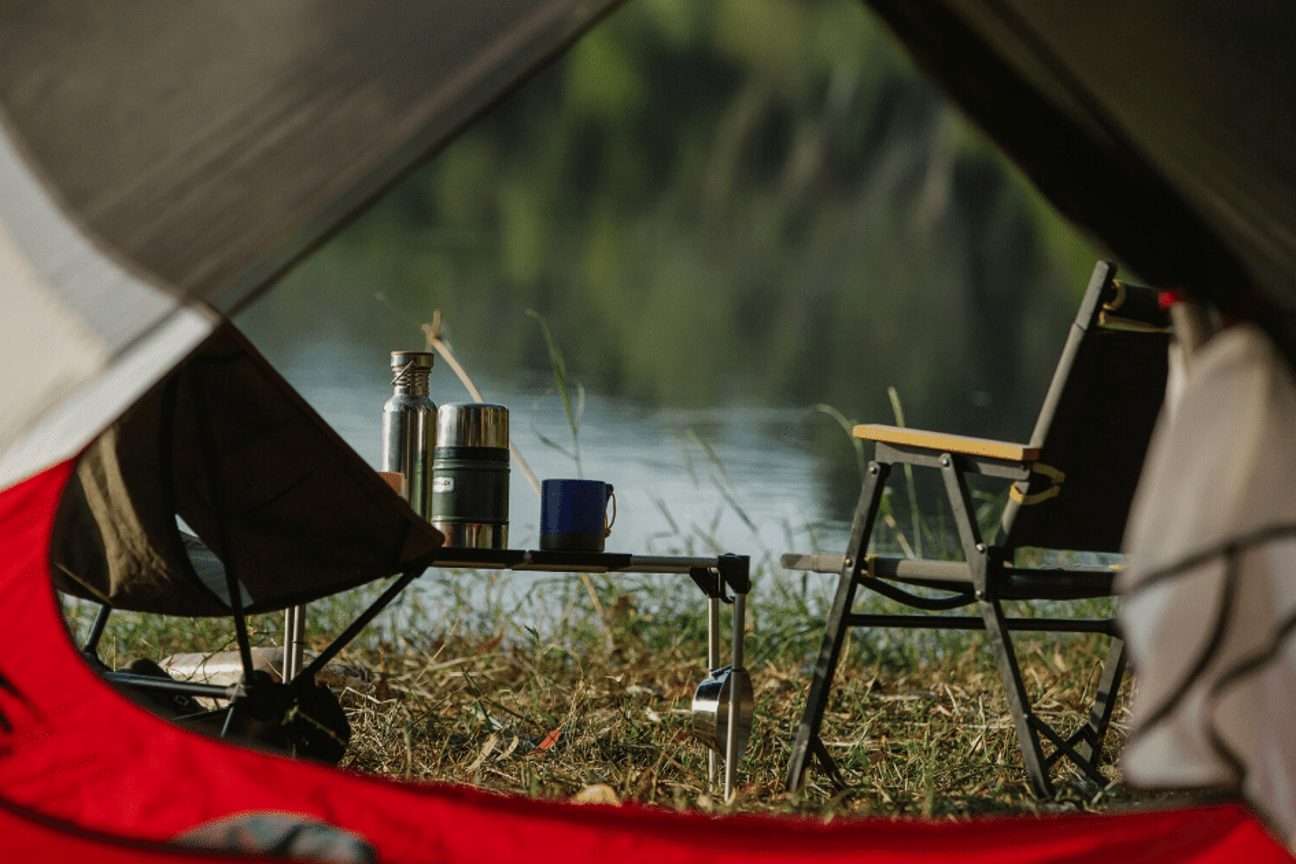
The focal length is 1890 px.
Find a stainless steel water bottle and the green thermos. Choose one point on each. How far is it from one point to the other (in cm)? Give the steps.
Stainless steel water bottle: pixel (412, 427), depth: about 230.0 cm
Green thermos: pixel (472, 475), depth: about 218.6 cm
Difference across the image: about 9.6 cm
Depth difference = 230.0 - 218.6 = 11.4 cm
Straight-line distance = sqrt(difference across the image^2 + depth difference^2) = sqrt(9.6^2 + 11.4^2) = 14.9 cm
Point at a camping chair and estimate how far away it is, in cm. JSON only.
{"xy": [1033, 513], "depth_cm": 216.2}
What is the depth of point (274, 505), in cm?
216.4
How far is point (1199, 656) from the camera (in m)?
1.421
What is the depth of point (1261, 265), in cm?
148.8
